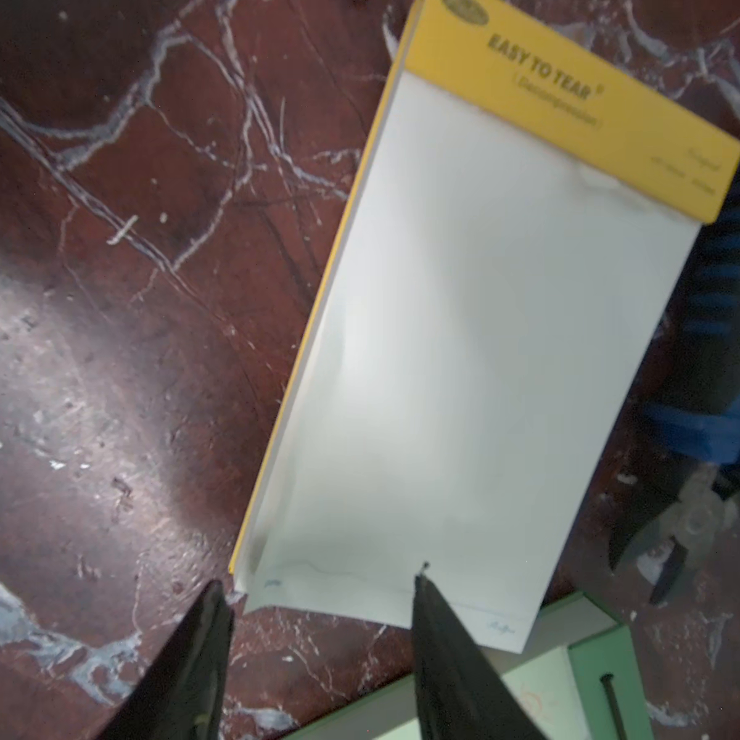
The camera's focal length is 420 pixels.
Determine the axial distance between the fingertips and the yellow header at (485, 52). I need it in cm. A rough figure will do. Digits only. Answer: 5
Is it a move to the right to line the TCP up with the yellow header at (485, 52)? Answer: Yes
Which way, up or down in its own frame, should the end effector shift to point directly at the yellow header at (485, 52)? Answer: up
